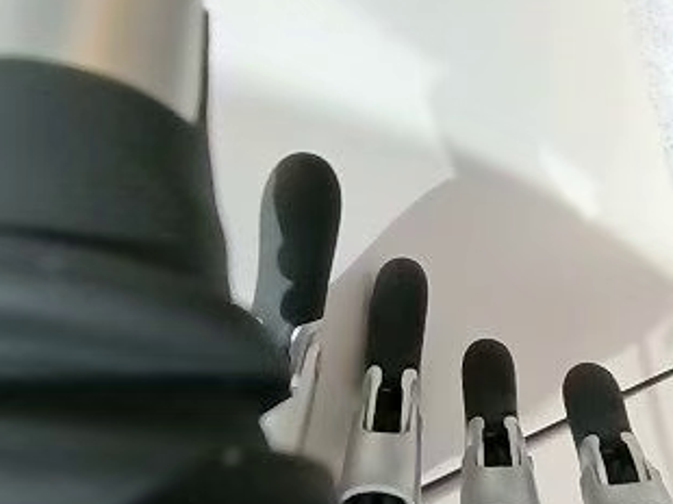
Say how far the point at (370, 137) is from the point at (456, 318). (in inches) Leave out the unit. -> 2.2
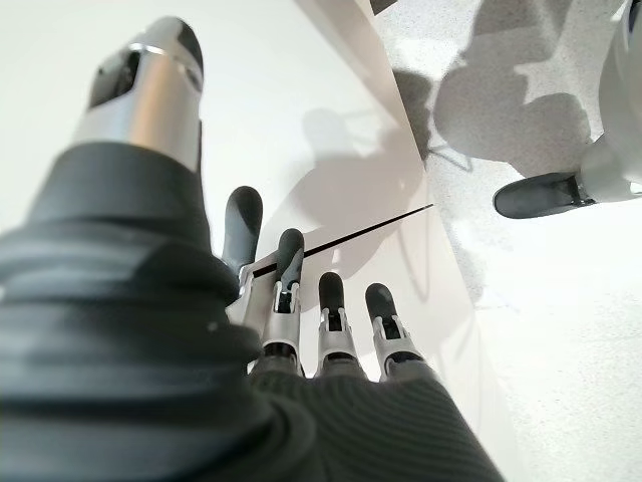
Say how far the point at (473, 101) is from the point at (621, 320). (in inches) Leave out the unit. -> 16.2
